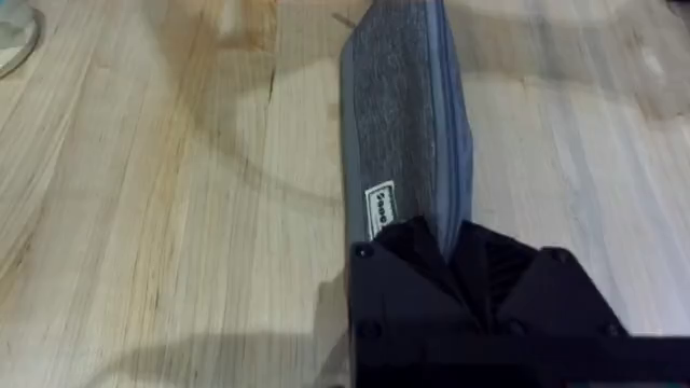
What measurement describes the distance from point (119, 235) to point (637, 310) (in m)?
0.344

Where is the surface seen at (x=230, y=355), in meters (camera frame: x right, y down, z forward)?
(-0.065, 0.091, 0.228)

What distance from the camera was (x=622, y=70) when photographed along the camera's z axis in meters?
0.352

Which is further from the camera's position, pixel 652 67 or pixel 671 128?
pixel 652 67

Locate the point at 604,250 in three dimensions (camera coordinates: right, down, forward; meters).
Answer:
(0.186, 0.037, 0.279)

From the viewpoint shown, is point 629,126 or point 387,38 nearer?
point 387,38

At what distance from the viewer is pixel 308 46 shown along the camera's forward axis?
1.069ft

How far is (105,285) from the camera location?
0.776 ft

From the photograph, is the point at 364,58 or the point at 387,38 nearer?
the point at 387,38

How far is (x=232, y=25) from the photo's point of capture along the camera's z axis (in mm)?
327

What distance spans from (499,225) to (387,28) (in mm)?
154

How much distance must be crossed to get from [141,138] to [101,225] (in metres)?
0.067

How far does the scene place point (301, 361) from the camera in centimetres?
23.1

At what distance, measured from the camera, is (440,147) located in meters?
0.198

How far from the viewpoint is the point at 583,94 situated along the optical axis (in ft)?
1.102

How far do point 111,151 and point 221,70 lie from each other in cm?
10.0

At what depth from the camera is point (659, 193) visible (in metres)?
0.303
